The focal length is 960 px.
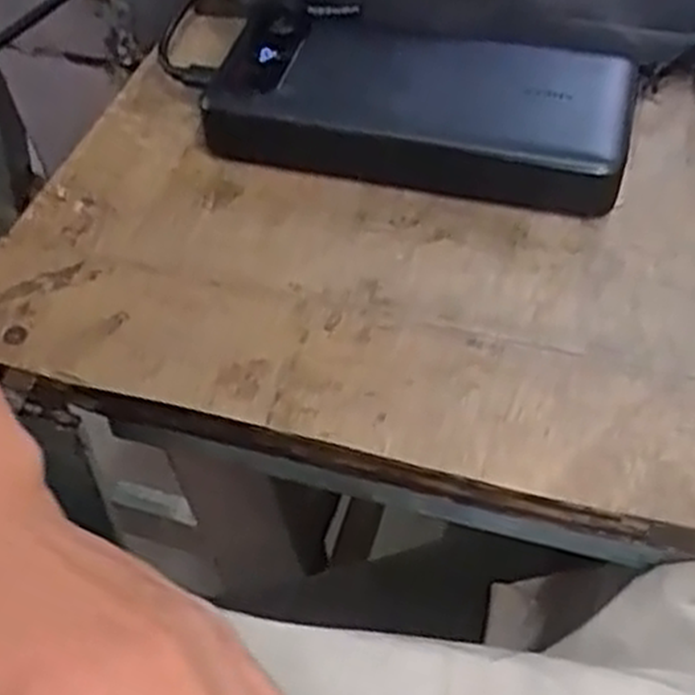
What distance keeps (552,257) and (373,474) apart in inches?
4.07

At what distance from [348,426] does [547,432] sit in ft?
0.194

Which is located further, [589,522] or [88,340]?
[88,340]

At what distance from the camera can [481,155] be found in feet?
1.112

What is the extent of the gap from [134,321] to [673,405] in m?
0.173

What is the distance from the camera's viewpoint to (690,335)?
30.6cm

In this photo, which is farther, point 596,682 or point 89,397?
point 89,397

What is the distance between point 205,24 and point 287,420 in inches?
9.45

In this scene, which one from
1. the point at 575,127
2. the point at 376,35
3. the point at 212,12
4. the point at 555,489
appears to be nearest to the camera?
the point at 555,489

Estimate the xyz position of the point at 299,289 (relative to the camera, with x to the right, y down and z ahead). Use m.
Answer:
(-0.016, -0.020, 0.325)

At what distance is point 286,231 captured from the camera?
34.4cm

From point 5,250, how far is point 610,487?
22.1cm

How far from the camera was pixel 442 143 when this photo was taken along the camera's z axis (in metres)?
0.340

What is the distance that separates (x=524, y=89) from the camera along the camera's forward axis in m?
0.353

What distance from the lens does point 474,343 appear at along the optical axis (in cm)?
30.6

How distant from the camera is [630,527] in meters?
0.268

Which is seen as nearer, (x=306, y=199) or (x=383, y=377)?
(x=383, y=377)

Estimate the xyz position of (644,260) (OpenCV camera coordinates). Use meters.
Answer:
(0.102, -0.030, 0.330)

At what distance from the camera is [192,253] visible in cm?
33.7

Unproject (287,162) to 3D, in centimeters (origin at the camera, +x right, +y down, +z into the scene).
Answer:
(-2.3, -7.1, 36.5)

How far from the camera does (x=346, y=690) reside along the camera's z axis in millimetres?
264

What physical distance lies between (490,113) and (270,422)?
14.2 centimetres

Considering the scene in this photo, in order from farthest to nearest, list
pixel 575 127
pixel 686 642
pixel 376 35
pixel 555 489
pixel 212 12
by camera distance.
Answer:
pixel 212 12, pixel 376 35, pixel 575 127, pixel 686 642, pixel 555 489
